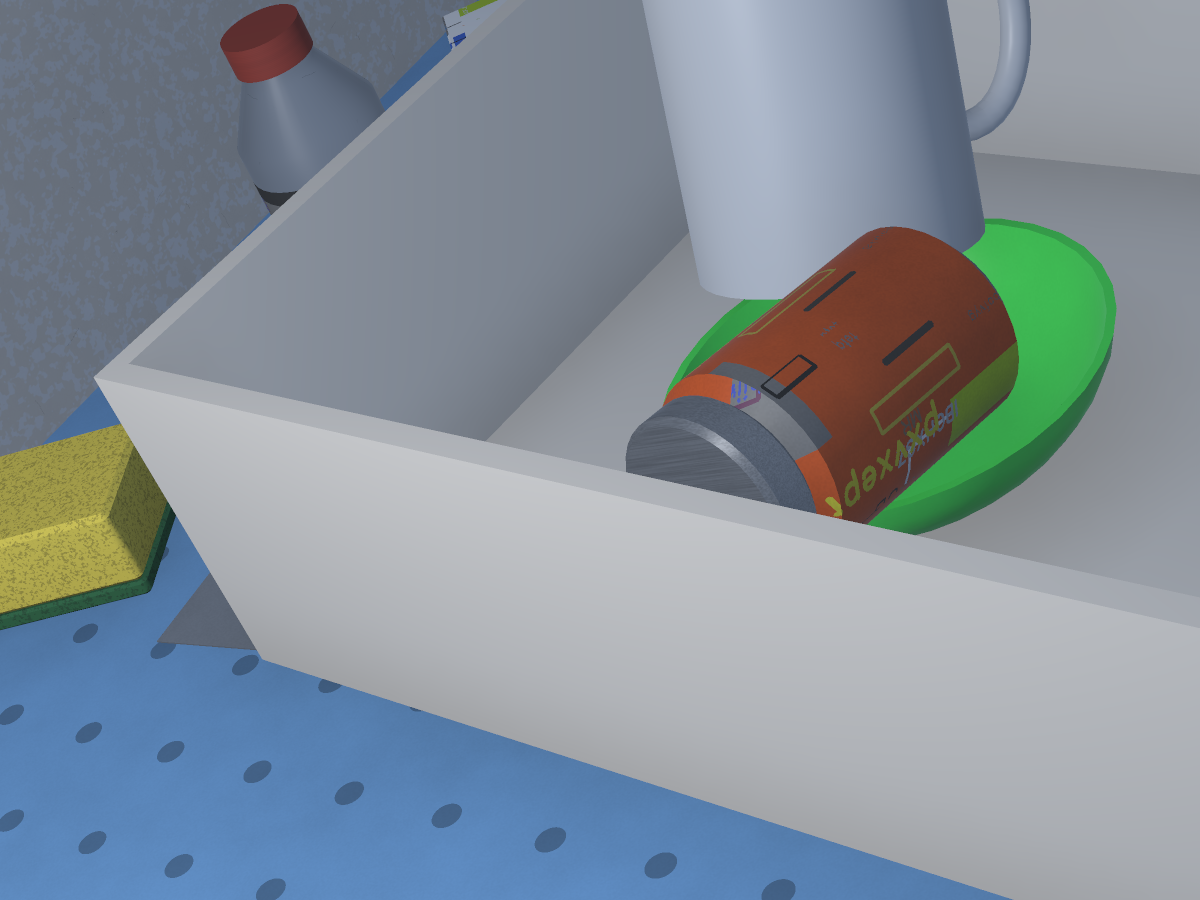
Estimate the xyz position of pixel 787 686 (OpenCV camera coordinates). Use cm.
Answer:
(4.8, 6.0, 72.1)

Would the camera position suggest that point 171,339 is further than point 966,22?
No

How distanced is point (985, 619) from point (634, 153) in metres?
0.397

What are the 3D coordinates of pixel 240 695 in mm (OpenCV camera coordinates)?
(-116, 79, 918)

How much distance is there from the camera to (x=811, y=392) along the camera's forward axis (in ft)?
2.480

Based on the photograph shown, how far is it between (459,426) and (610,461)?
2.34 inches

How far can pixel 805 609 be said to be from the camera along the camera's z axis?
27.17 inches

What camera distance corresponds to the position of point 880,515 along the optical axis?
0.801 m

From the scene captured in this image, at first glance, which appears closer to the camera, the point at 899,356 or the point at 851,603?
the point at 851,603

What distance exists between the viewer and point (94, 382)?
1.483 meters

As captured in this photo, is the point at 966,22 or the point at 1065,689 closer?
the point at 1065,689

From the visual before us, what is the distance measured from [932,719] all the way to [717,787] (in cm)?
11.1

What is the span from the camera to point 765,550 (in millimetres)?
683

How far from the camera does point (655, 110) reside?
101.0 cm

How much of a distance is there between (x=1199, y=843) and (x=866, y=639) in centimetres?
9.2

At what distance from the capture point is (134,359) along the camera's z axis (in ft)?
2.829

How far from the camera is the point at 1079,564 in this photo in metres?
0.808
